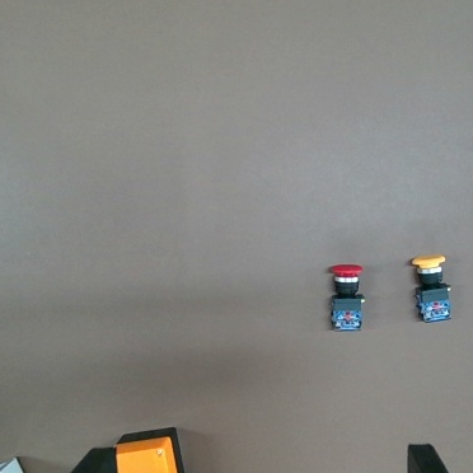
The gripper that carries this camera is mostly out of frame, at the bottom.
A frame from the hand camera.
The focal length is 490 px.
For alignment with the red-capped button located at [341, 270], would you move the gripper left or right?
right

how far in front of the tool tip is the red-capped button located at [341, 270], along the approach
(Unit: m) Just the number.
0.427

